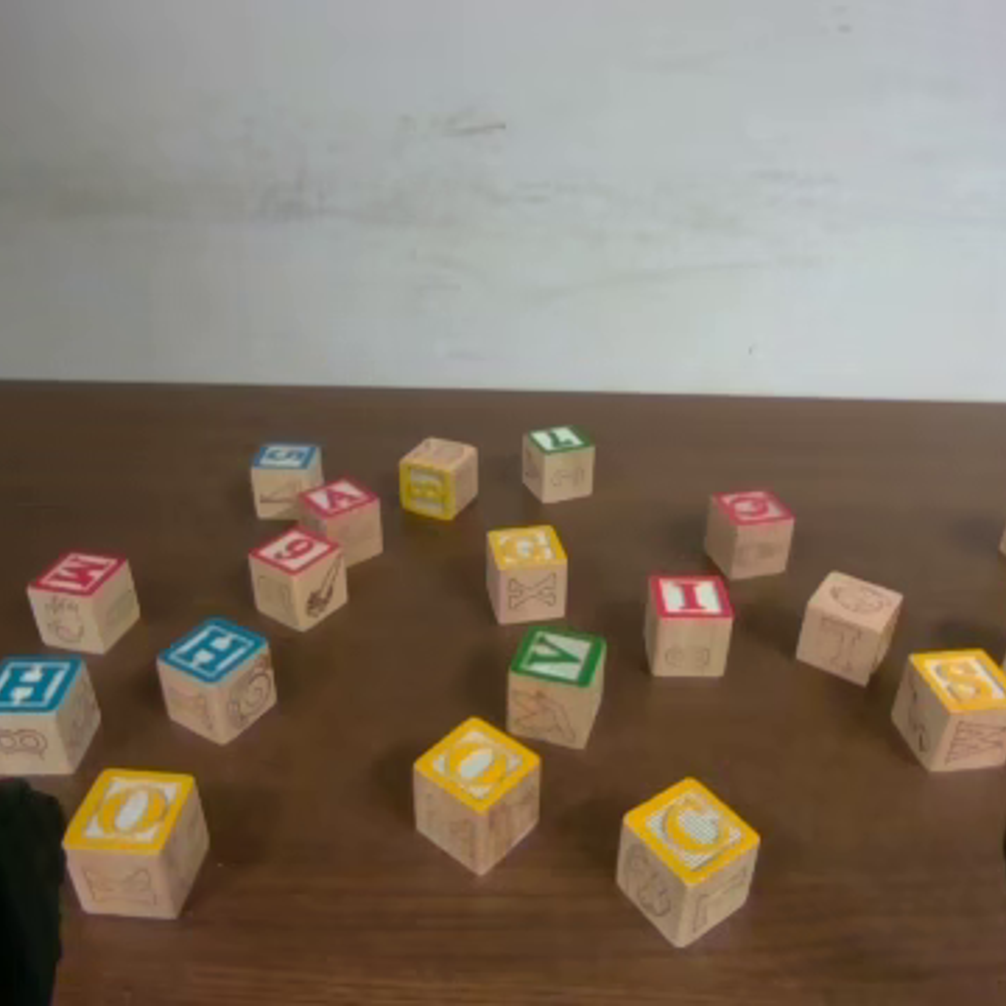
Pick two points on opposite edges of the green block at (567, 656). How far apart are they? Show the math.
True size ≈ 2.9 cm
Edge pixels: (521, 645), (597, 664)
Size in pixels = √((597 − 521)² + (664 − 645)²) = 78 px
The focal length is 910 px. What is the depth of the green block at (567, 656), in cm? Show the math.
Depth = focal length × true size / size in pixels = 910 × 2.9 / 78 = 33.8 cm
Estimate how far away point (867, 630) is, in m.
0.36
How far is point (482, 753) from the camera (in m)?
0.30
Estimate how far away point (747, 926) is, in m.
0.28
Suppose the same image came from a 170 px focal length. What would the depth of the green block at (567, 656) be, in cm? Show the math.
Depth = focal length × true size / size in pixels = 170 × 2.9 / 78 = 6.3 cm
